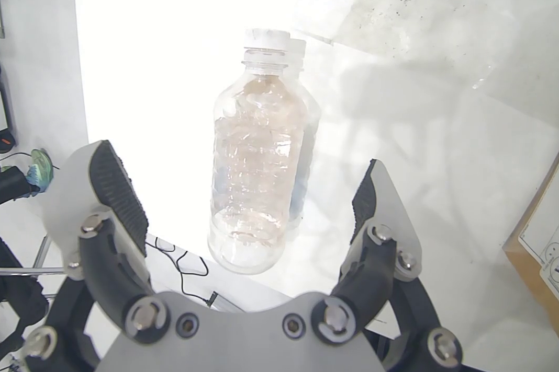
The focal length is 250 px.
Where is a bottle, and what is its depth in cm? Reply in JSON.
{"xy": [260, 115], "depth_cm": 16.7}
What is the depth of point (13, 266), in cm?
108.3
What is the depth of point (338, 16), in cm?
16.9
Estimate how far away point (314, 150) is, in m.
0.205
